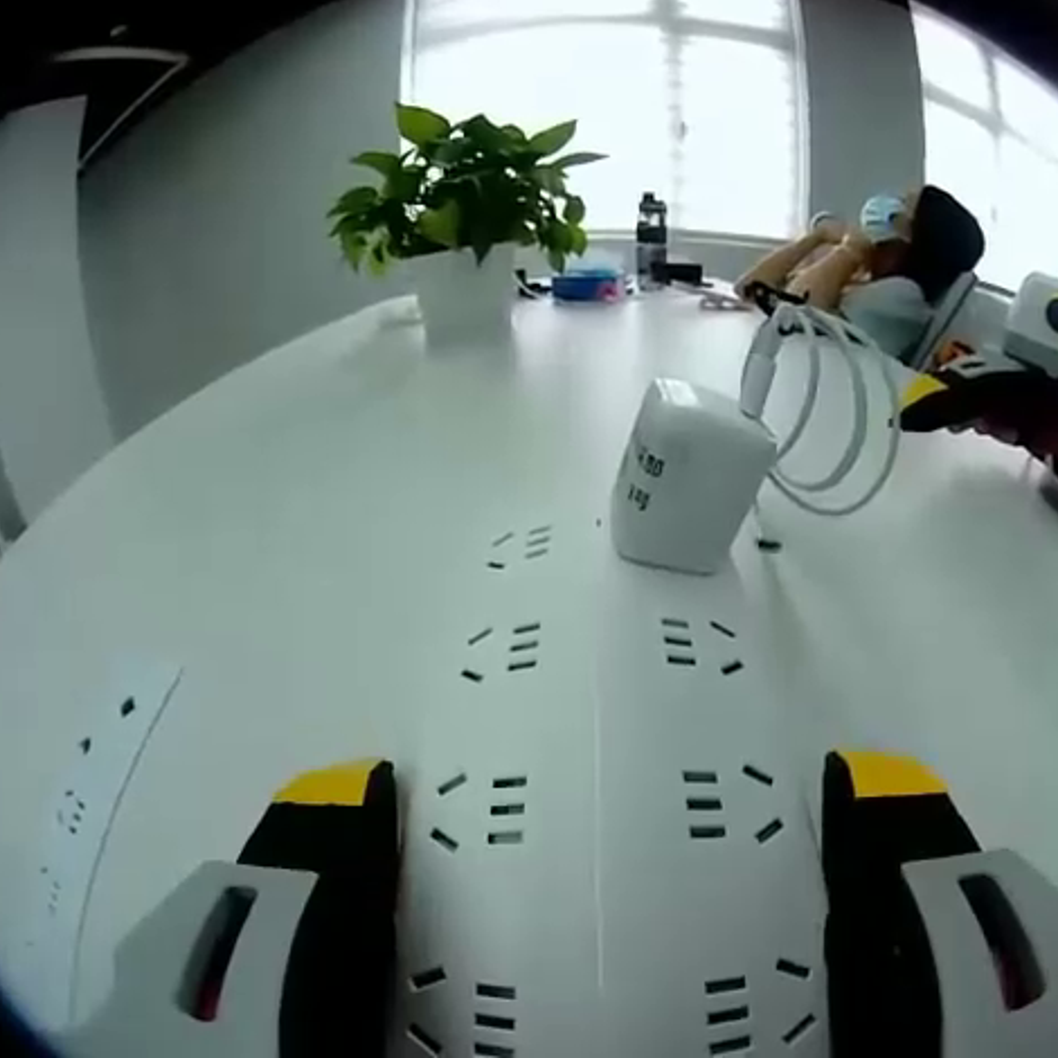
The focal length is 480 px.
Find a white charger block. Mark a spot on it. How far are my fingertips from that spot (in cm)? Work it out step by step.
Where the fingertips would meet: at (590, 727), depth ≈ 12.4 cm
White charger block: at (696, 462), depth ≈ 12.8 cm
Forward = object depth − fingertip depth = 12.8 − 12.4 = 0.4 cm
Right of the fingertips ≈ 2.9 cm
Down from the fingertips ≈ -7.3 cm
Straight-line distance = √(forward² + right² + down²) = √(0.4² + 2.9² + (-7.3)²) = 7.9 cm
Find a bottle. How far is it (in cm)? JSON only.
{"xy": [651, 230], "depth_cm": 91.3}
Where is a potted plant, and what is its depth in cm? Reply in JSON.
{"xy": [480, 185], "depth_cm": 44.5}
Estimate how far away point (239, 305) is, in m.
1.61
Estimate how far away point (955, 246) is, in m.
0.55
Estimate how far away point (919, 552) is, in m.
0.19
